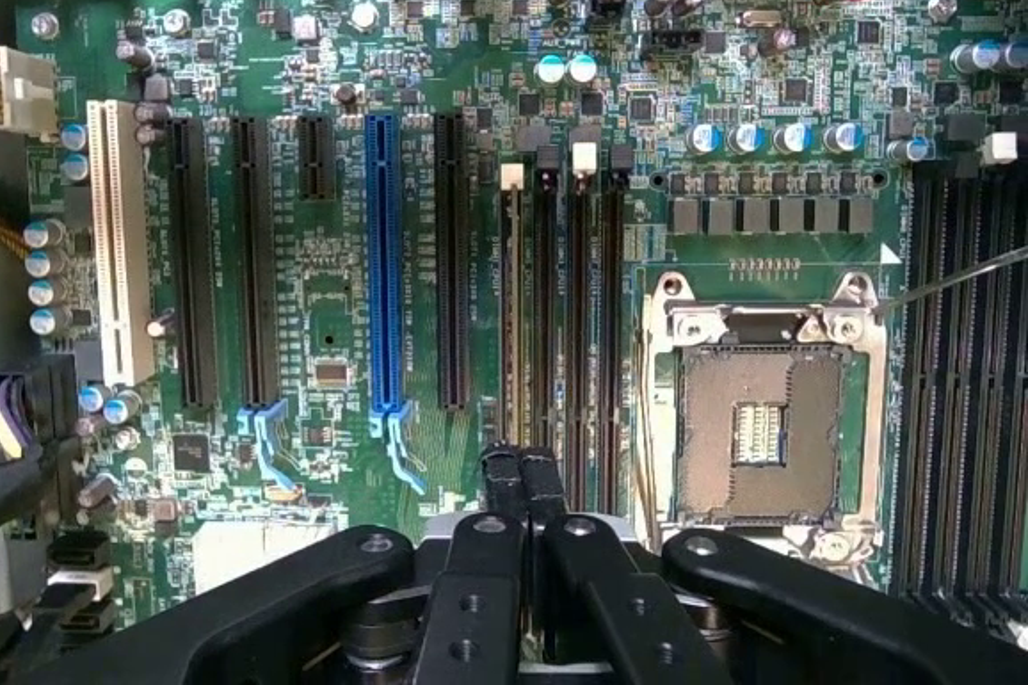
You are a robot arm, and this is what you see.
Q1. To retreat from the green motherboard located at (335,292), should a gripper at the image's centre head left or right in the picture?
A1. Right.

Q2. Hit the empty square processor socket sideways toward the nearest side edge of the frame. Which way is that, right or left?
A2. Right.

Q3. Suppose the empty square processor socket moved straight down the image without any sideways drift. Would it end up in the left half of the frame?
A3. No.

